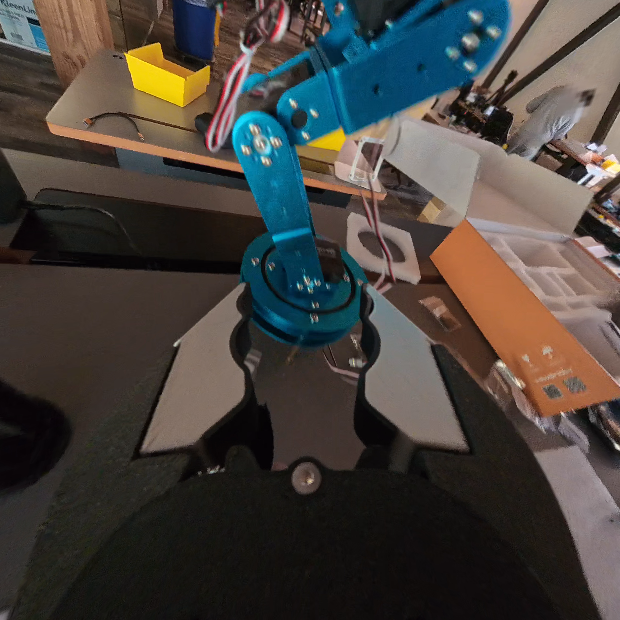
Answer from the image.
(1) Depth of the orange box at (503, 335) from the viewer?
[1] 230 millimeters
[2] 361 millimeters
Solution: 2
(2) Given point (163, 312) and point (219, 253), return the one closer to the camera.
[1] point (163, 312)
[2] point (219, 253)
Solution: 1
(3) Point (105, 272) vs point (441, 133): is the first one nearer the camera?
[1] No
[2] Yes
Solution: 2
